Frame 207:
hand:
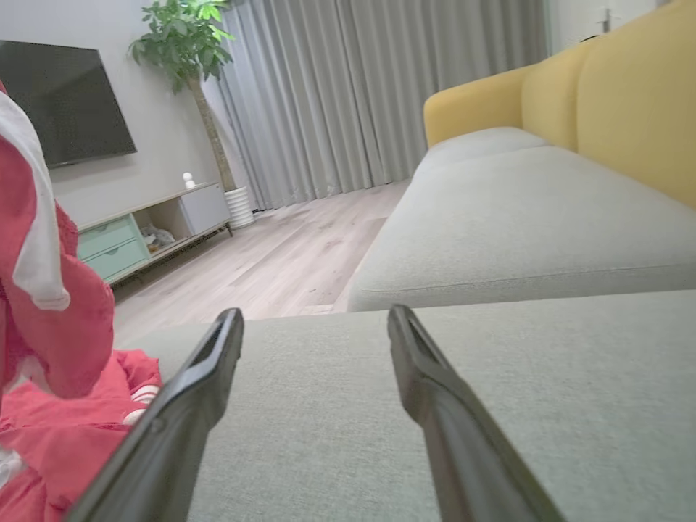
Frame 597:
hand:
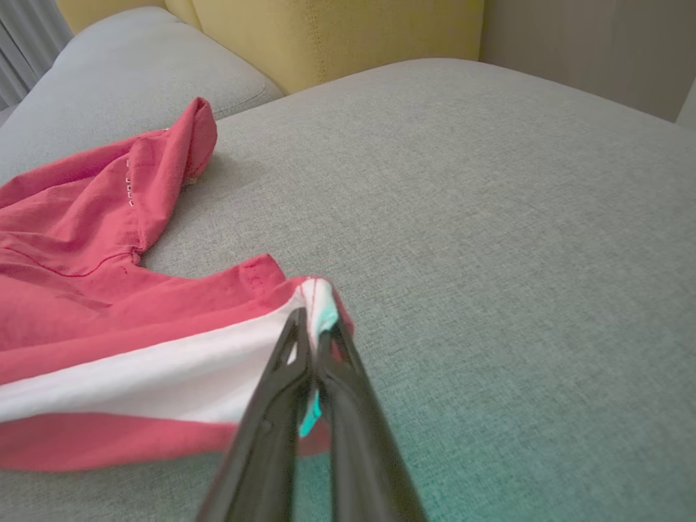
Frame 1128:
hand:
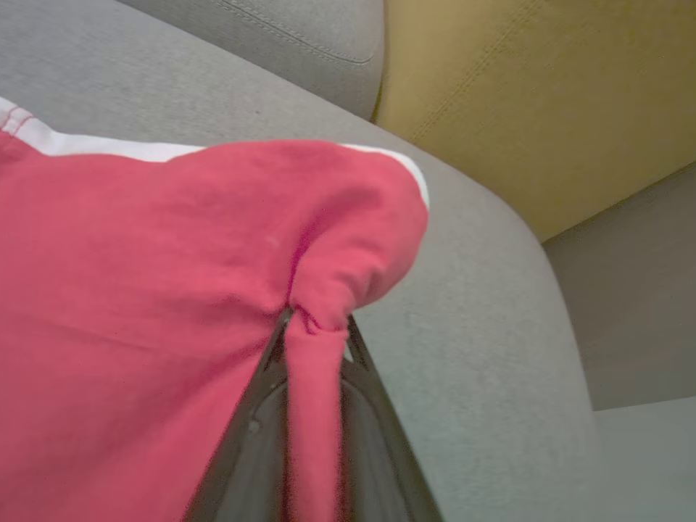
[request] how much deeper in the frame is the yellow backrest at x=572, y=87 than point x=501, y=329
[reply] Roughly 0.11 metres farther from the camera.
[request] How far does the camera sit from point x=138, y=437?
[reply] It's about 0.11 metres away.
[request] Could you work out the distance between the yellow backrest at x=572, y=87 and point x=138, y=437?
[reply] Around 0.43 metres.
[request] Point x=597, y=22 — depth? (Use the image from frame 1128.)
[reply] About 0.31 metres.
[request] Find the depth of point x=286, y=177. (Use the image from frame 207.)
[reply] Point x=286, y=177 sits about 3.98 metres away.
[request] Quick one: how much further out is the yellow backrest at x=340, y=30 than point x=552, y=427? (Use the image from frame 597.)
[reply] I'd say 0.38 metres.
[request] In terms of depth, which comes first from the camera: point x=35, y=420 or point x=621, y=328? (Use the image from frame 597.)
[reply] Looks like point x=35, y=420.
